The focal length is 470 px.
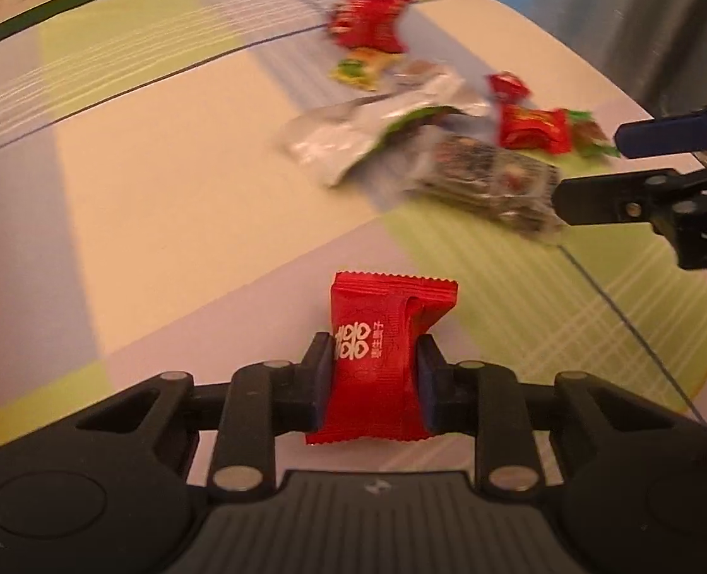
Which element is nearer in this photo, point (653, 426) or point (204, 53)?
point (653, 426)

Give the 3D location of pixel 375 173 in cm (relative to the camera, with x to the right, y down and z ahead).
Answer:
(1.2, -6.0, 24.4)

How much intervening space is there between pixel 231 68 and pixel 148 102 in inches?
2.39

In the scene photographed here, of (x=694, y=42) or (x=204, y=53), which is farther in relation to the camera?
(x=694, y=42)

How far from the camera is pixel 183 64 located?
0.930 ft

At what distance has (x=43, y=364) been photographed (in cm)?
17.6

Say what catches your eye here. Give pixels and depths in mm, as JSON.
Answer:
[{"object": "red candy packet", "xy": [382, 360], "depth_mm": 143}]

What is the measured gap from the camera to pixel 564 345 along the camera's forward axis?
19.9cm

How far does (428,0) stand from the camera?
35.4cm

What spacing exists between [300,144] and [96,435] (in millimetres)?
200

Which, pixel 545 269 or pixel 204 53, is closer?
pixel 545 269

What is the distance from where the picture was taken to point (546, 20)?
2.927 ft

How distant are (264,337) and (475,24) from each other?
0.309 metres

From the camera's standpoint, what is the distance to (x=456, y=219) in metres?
0.232

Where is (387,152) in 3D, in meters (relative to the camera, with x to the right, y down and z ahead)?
(0.018, -0.074, 0.252)

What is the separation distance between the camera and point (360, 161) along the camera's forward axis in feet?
0.809

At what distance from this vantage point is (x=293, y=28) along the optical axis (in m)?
0.314

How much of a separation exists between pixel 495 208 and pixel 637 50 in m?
1.179
